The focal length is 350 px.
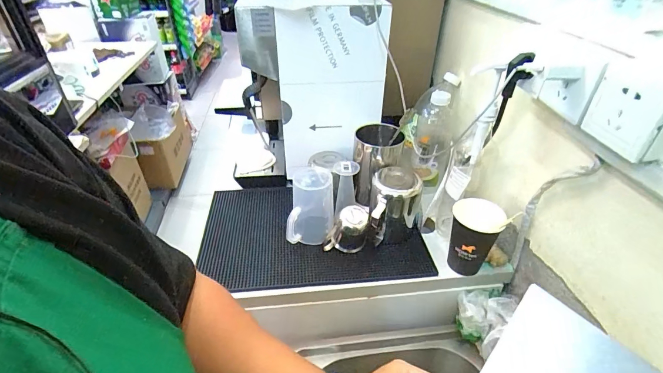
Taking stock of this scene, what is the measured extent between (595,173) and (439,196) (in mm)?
324

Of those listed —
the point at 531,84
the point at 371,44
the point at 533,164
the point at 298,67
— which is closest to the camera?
the point at 531,84

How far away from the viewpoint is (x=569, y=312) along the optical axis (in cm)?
29.1

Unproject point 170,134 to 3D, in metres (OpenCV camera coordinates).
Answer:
(-0.964, -0.311, 2.112)

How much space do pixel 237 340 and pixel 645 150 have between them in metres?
0.449

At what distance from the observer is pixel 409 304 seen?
2.209 ft

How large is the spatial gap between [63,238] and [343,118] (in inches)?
28.80

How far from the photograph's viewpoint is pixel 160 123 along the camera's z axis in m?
2.200

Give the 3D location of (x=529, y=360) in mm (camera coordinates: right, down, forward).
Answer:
(162, 143, 290)

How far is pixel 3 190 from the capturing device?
167mm

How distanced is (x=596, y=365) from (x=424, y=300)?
407 millimetres

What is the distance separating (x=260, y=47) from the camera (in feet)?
2.377

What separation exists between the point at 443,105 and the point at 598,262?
411 mm

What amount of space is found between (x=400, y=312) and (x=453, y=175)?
283 millimetres

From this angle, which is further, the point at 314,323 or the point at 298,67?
the point at 298,67

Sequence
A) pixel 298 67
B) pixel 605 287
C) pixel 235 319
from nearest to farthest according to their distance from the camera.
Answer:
pixel 235 319 < pixel 605 287 < pixel 298 67

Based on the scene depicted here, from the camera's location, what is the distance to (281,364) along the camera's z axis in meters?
0.307

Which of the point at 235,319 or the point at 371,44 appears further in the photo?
the point at 371,44

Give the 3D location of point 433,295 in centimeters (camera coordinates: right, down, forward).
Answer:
(19.3, 20.7, 67.0)

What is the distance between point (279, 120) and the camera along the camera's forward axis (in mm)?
983

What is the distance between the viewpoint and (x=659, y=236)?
0.408 m

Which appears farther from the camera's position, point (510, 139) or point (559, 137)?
point (510, 139)

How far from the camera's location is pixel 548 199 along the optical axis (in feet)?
1.862
